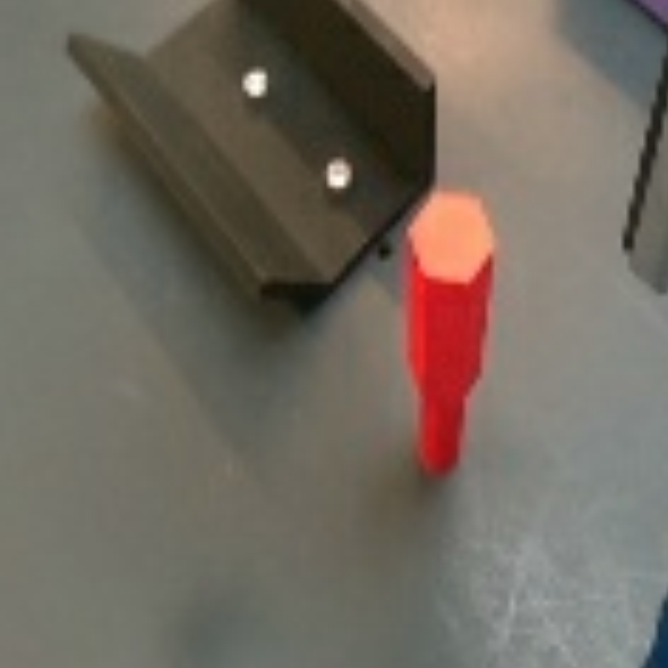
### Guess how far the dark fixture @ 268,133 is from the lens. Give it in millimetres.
364 millimetres

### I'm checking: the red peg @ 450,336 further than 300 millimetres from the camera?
no

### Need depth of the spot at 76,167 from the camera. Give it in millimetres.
373 millimetres

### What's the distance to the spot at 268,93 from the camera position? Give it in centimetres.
37.2 centimetres

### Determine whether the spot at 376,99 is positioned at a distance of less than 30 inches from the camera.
yes

